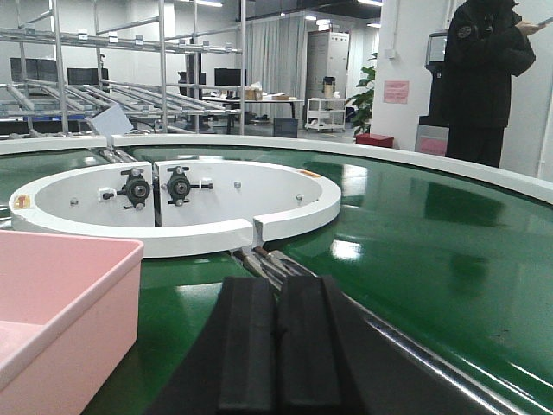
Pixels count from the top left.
the point at column 79, row 146 to the point at column 496, row 47 straight line (inches) ... 80
the point at column 79, row 146 observed depth (inches) ... 56
the point at column 524, row 246 depth (inches) ... 28
the point at column 34, row 258 ↔ the point at column 529, row 353 distance (inches) ... 20
Euclidean the point at column 236, row 174–the point at column 524, row 246 (inches) ... 26
